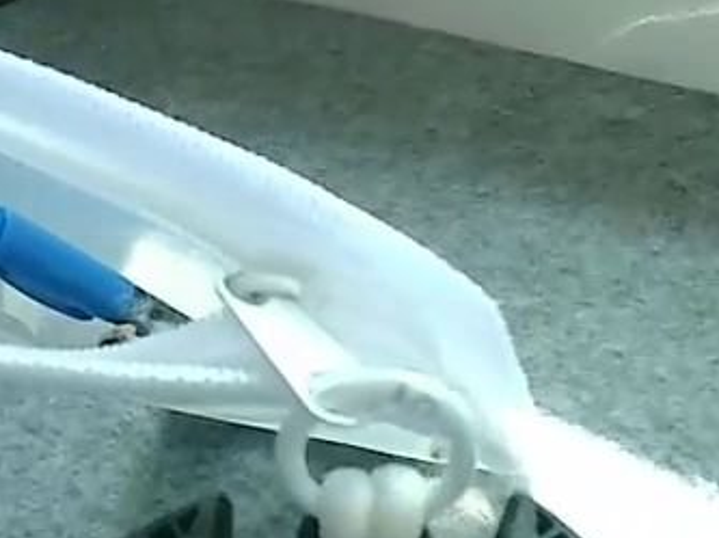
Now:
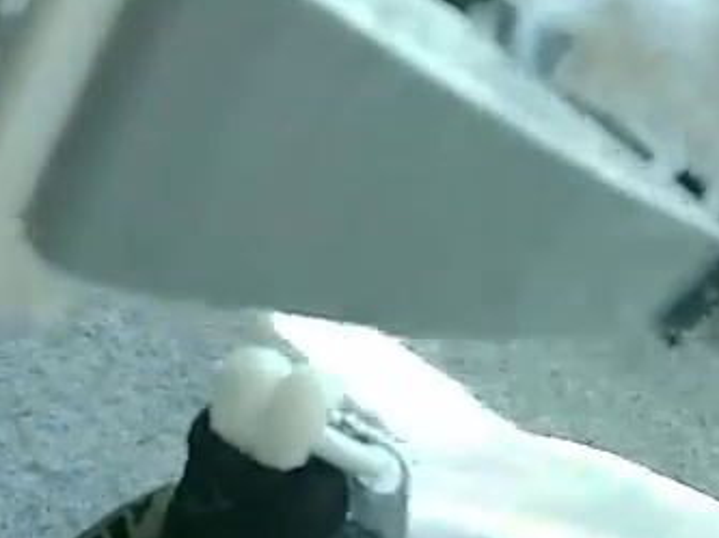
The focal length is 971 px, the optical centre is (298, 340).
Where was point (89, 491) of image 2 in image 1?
out of view
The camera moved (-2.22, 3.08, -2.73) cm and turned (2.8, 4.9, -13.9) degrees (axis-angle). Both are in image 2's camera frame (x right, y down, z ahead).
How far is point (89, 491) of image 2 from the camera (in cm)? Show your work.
Match in image 1: out of view, so can't triangulate
Depth by eye ≈ 29.4 cm
